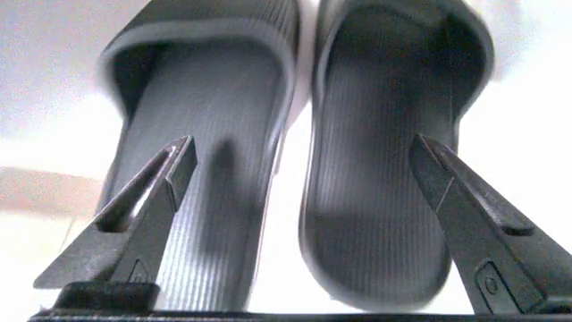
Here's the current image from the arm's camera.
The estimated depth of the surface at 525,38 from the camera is 21.3 cm.
